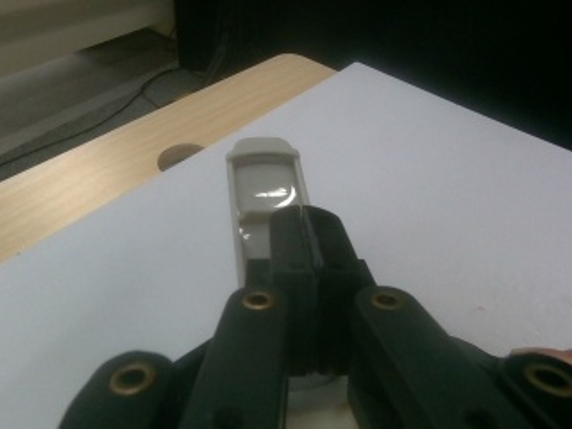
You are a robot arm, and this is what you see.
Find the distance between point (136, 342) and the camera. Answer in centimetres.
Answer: 20.9 cm
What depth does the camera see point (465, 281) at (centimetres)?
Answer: 26.1 cm
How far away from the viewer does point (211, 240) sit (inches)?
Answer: 10.4 in
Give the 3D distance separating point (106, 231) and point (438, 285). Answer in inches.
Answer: 8.8 in
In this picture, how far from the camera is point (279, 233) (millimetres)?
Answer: 100 mm
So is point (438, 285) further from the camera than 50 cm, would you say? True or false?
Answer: false
